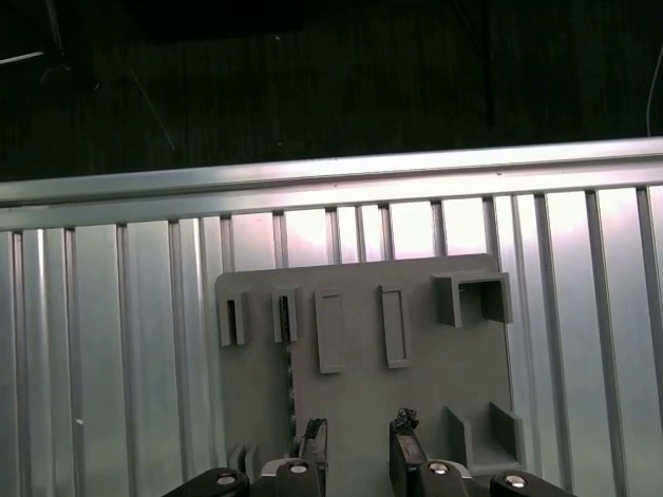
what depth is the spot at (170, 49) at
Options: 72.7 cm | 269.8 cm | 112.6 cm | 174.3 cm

112.6 cm

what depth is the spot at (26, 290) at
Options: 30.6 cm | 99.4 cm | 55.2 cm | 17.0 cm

30.6 cm

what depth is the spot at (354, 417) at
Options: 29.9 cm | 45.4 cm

29.9 cm

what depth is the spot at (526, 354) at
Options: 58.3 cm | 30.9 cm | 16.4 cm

30.9 cm

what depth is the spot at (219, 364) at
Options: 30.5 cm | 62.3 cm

30.5 cm

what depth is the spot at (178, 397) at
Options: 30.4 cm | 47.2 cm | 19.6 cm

30.4 cm

